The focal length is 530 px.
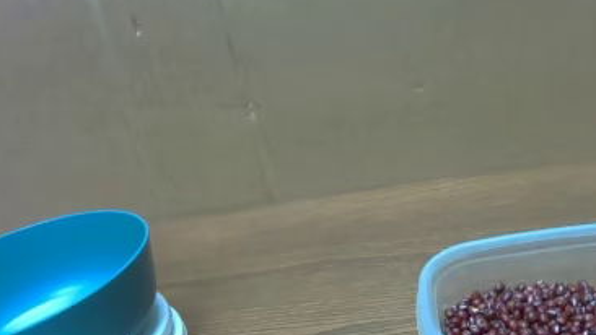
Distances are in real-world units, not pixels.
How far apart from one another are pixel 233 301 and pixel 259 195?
0.205 metres

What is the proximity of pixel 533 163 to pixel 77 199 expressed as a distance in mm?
556

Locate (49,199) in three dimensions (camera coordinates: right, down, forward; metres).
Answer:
(-0.303, 0.041, 0.706)

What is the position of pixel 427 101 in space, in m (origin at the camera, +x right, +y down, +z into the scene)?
(0.144, -0.073, 0.580)

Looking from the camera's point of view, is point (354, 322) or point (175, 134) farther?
point (175, 134)

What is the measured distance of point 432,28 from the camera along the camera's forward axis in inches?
21.70

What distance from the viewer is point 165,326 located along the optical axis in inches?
15.50

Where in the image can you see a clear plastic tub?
(564, 234)

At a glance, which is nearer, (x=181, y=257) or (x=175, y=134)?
(x=181, y=257)

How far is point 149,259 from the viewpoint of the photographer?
377mm

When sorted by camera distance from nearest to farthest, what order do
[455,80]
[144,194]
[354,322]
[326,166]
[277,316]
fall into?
[354,322], [277,316], [455,80], [326,166], [144,194]

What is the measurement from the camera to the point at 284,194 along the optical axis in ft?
2.138

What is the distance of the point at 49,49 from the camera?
0.630 metres

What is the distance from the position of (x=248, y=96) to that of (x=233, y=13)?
0.088 metres

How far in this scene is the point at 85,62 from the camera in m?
0.629

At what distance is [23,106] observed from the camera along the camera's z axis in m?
0.663

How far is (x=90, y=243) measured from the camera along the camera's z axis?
445 millimetres

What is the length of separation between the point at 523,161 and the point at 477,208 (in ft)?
0.371
